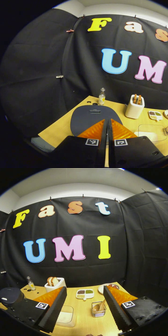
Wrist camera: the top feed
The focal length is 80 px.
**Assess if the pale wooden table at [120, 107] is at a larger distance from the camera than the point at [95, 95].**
no

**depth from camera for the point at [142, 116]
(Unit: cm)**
Looks like 45.0 cm.

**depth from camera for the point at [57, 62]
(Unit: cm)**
The point at [57, 62] sits about 89.5 cm away.

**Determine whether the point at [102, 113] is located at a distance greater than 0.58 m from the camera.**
no

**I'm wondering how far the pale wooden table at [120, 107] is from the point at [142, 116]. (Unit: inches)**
Around 9.9 in.

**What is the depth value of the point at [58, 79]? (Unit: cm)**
Approximately 98.1 cm.

